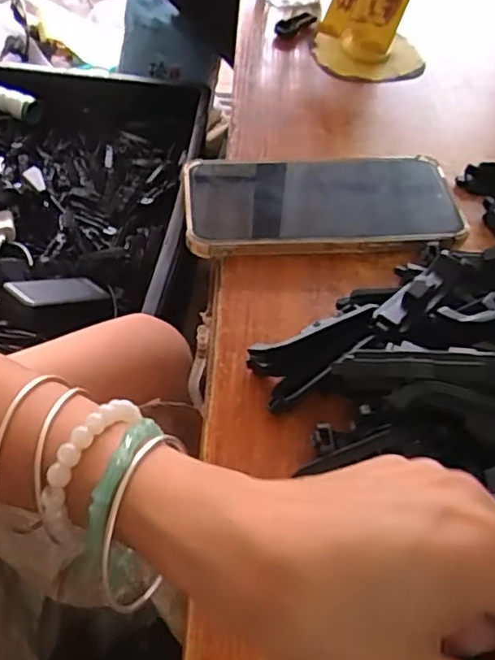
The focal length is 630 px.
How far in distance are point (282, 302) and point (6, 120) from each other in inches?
33.25

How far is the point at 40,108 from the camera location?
40.29 inches

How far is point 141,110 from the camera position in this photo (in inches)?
40.57

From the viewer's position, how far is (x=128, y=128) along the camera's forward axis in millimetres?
1045

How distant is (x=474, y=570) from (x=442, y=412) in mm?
104

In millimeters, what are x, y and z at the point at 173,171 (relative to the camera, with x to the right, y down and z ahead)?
(-115, -245, 961)

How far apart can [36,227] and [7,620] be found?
0.620 m

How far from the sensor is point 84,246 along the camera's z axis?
854 millimetres

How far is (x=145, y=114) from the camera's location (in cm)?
103.0

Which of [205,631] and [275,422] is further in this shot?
[275,422]

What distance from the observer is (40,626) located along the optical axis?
0.392 metres

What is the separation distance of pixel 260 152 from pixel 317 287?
0.415 ft

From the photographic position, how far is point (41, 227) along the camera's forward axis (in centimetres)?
87.4

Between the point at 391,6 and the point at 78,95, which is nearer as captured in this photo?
the point at 391,6

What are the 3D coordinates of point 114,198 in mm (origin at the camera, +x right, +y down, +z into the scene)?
(-198, -195, 918)

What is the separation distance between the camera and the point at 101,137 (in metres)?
1.015

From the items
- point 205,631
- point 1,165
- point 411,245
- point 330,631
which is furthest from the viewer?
point 1,165

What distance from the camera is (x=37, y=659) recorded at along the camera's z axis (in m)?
0.380

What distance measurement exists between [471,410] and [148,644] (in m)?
0.571

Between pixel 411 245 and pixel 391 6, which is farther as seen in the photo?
pixel 391 6

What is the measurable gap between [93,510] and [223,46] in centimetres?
96.7

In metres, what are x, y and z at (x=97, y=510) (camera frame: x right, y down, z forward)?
(-0.048, 0.058, 0.200)

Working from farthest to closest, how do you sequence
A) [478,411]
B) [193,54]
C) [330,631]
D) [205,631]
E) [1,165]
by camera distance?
[193,54], [1,165], [478,411], [205,631], [330,631]
